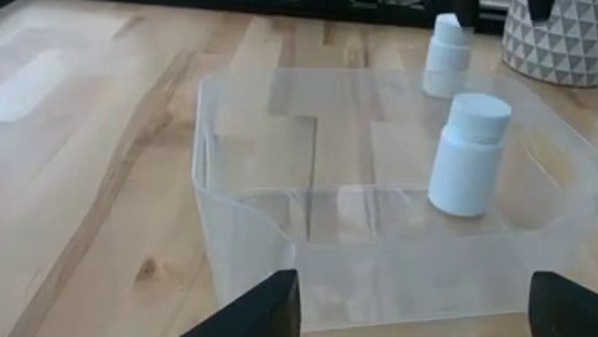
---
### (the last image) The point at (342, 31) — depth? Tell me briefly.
64.4 cm.

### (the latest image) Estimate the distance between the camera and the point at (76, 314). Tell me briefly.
I'd say 27.0 cm.

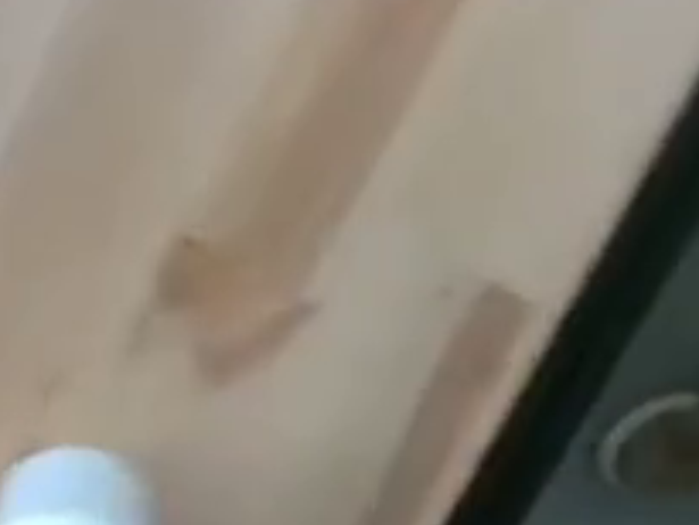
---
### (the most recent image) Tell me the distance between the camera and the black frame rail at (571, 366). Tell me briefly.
The depth is 29.6 cm.

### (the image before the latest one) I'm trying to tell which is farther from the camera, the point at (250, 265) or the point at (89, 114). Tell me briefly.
I think the point at (89, 114).

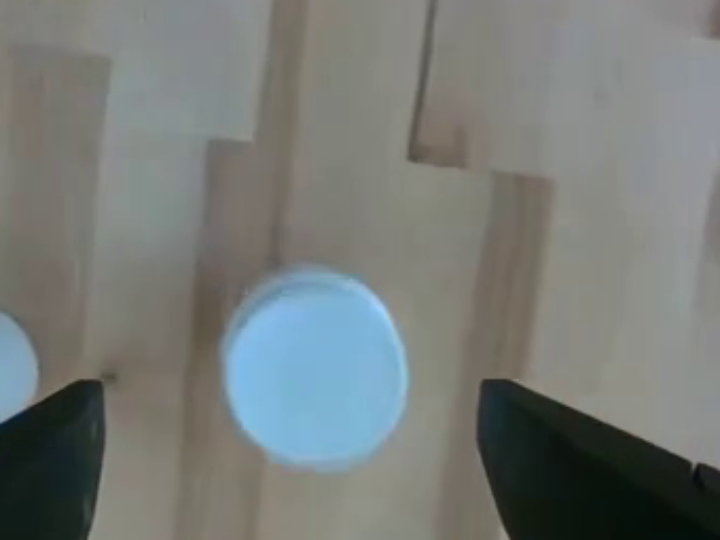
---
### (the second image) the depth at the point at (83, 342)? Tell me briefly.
27.3 cm.

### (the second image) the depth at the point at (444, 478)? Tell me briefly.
Approximately 29.6 cm.

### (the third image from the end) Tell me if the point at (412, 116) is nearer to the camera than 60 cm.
Yep

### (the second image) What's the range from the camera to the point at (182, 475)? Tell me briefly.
28.2 cm, roughly.

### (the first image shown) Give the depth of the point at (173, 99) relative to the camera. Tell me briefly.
Its depth is about 47.5 cm.

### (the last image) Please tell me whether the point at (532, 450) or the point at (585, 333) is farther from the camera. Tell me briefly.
My answer is the point at (585, 333).

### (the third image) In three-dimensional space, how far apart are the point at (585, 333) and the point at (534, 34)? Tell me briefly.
My estimate is 8.7 cm.

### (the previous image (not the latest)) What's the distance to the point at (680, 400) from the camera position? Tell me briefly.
It's roughly 118.1 cm from the lens.

